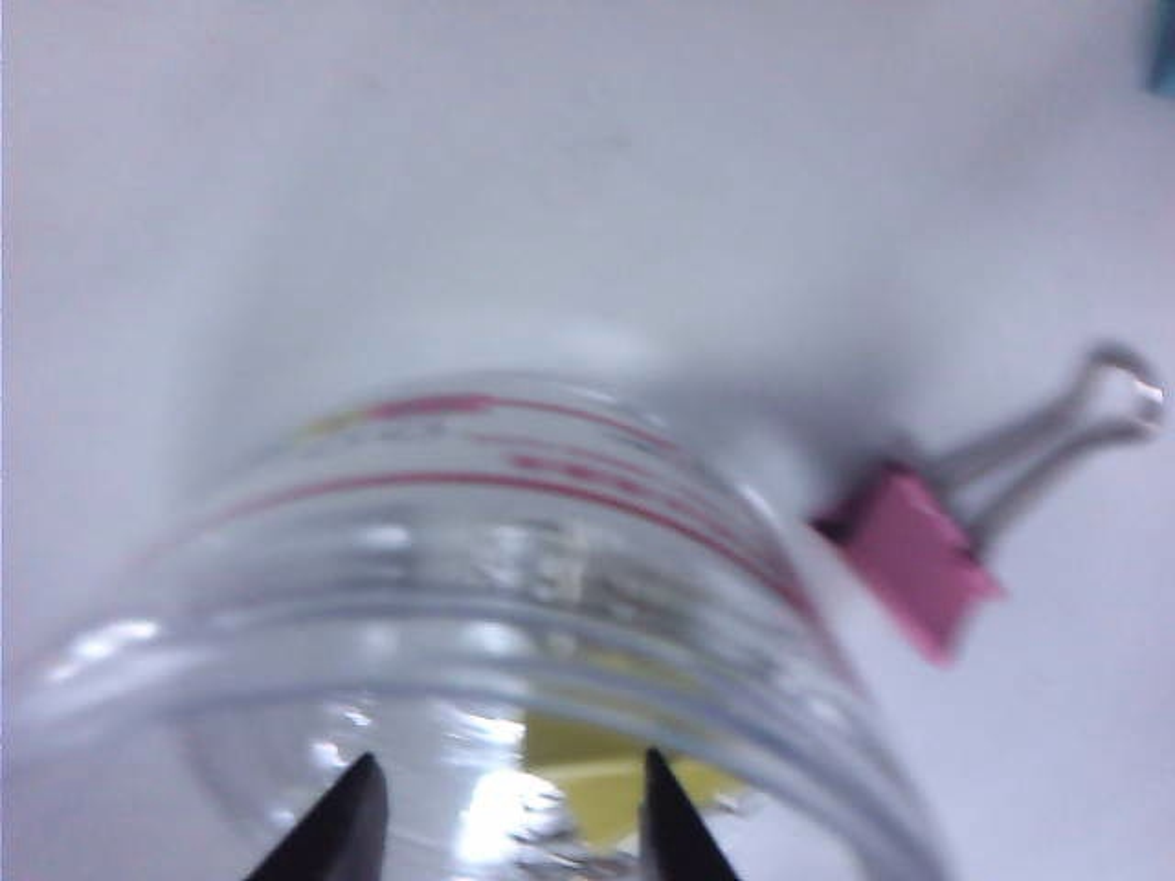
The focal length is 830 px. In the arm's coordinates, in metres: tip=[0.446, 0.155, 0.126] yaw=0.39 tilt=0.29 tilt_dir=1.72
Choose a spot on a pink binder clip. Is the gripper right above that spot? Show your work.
Pink binder clip: pixel (900, 527)
Where the gripper would land: (527, 643)
Offset right in the image ≈ 0.053 m
Offset up in the image ≈ 0.018 m
Image right, in the arm's axes = (cos(yaw), sin(yaw)) = (cos(0.39), sin(0.39)) = (0.925, 0.380)
Image up, in the arm's axes = (-sin(yaw), cos(yaw)) = (-0.380, 0.925)
Move = offset right * image right + offset up * image up = 0.053 * (0.925, 0.380) + 0.018 * (-0.380, 0.925) = (0.042, 0.037) m
Target = tip + move = (0.446, 0.155) + (0.042, 0.037) = (0.488, 0.192) m
Length of the move = sqrt(0.042^2 + 0.037^2) = 0.056 m
Lined up (within 0.02 m)? 0.056 >= 0.02, so no
